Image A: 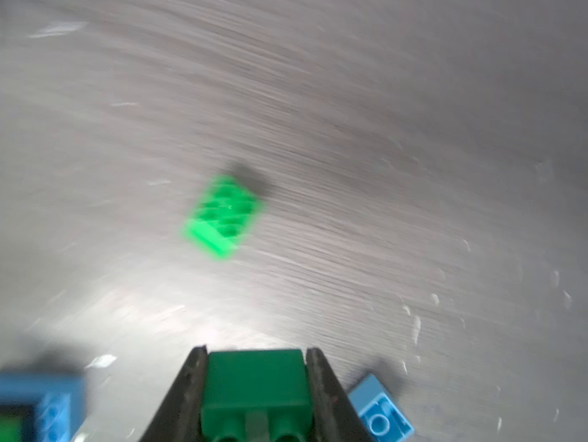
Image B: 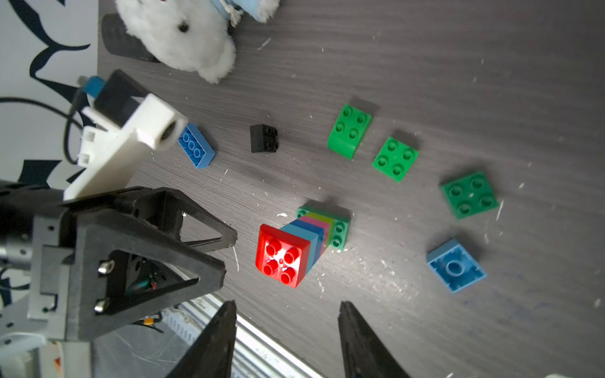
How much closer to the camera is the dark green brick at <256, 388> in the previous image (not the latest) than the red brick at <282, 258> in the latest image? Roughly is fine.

3in.

